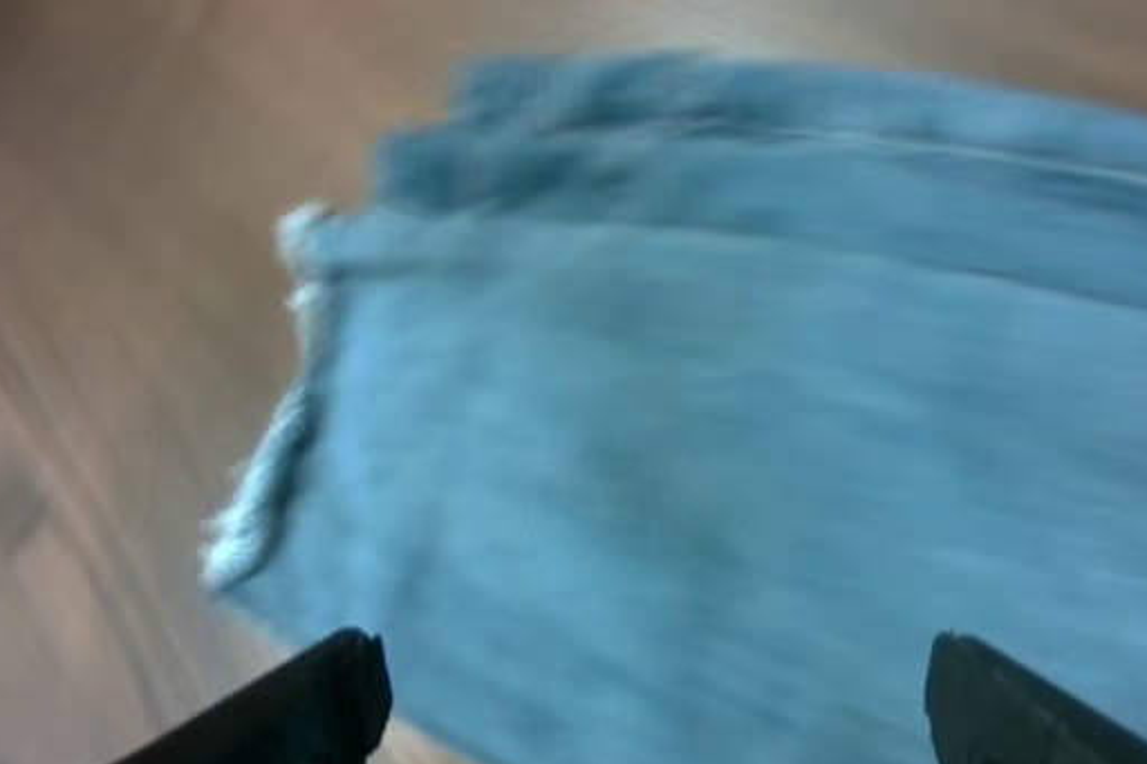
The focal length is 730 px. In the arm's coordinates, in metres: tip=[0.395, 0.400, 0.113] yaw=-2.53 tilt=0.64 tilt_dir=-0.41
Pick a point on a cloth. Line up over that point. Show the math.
Cloth: pixel (830, 361)
Going straight down, the gripper lands at: (813, 566)
Gap right in the image ≈ 0.006 m
Gap up in the image ≈ 0.059 m
Image right, in the arm's axes = (cos(yaw), sin(yaw)) = (cos(-2.53), sin(-2.53)) = (-0.819, -0.574)
Image up, in the arm's axes = (-sin(yaw), cos(yaw)) = (0.574, -0.819)
Move = gap right * image right + gap up * image up = 0.006 * (-0.819, -0.574) + 0.059 * (0.574, -0.819) = (0.029, -0.052) m
New position = tip + move = (0.395, 0.400) + (0.029, -0.052) = (0.424, 0.348) m
Distance to move = sqrt(0.029^2 + (-0.052)^2) = 0.060 m
Lined up to begin with (within 0.02 m)? 0.060 >= 0.02, so no
